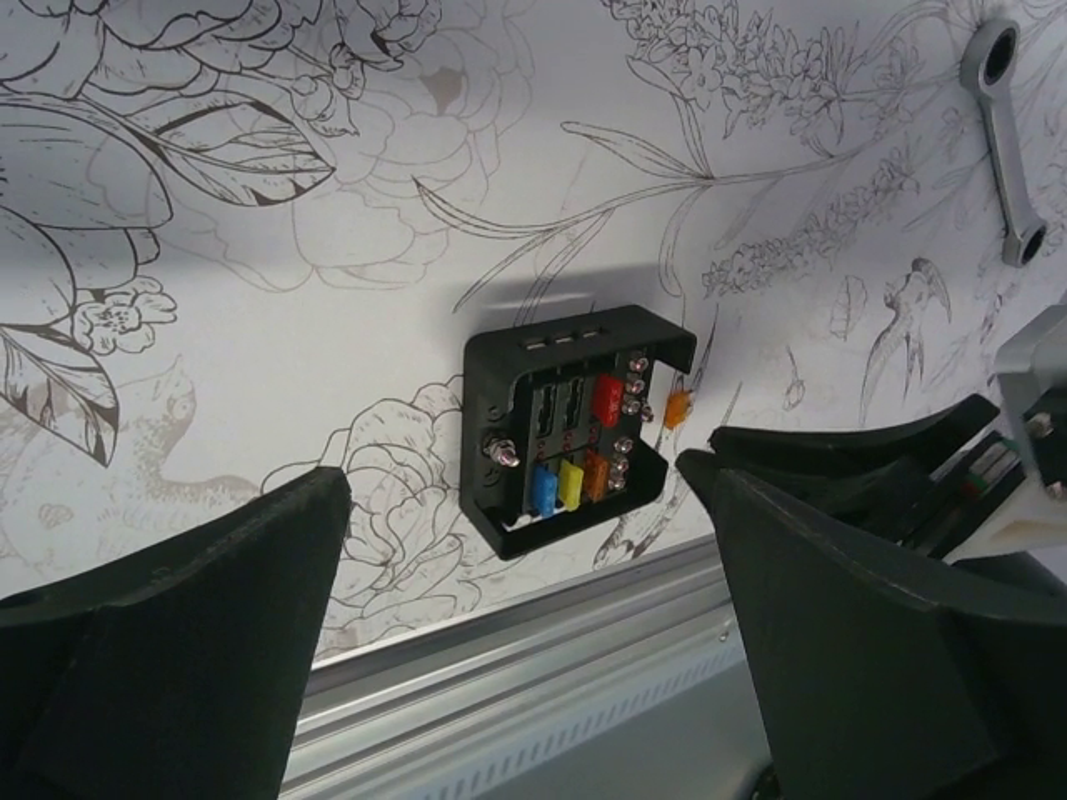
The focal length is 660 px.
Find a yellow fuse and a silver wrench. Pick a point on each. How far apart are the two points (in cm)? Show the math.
Yellow fuse: at (572, 474), depth ≈ 25.8 cm
Silver wrench: at (987, 67), depth ≈ 33.6 cm
Difference across the image ≈ 29.9 cm
Depth difference = 33.6 - 25.8 = 7.8 cm
Total distance = sqrt(difference across the image^2 + depth difference^2) = sqrt(29.9^2 + 7.8^2) = 30.9 cm
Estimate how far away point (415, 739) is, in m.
0.337
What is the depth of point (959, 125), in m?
0.361
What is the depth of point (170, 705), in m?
0.080
